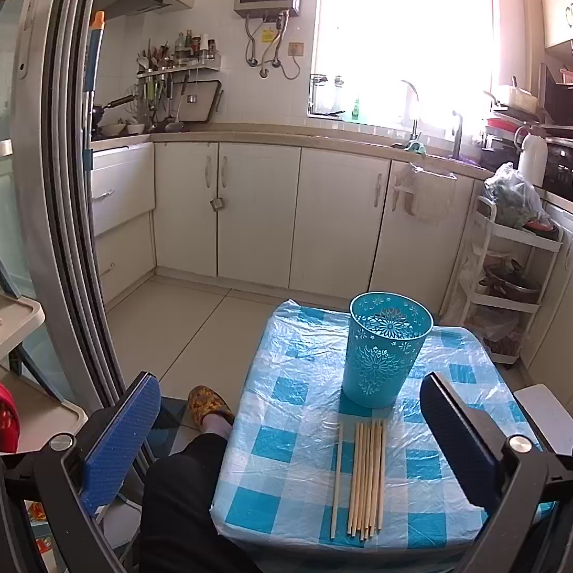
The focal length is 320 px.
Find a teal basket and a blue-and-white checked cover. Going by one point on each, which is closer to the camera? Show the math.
Teal basket: pixel (379, 360), depth ≈ 43.8 cm
Blue-and-white checked cover: pixel (271, 505), depth ≈ 32.9 cm
Comparison: 32.9 < 43.8
Closer to the camera: blue-and-white checked cover
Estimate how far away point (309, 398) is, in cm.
50.8
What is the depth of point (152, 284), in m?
1.611
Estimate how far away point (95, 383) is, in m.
0.432
